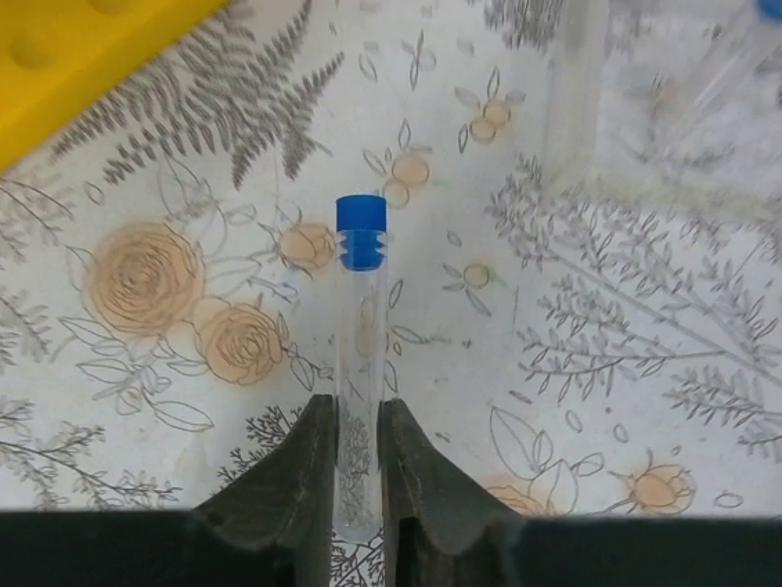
Could you estimate how far the blue cap at pixel (x=359, y=208) is from the camera? A rough figure will do.
The camera is 15 cm from the blue cap at pixel (x=359, y=208).
For a two-finger grasp, how wide is the blue cap at pixel (x=359, y=208)? A rough figure will do.
Looks like 1 cm.
What is the longest measurement of the blue cap at pixel (x=359, y=208)? A rough figure will do.
Probably 2 cm.
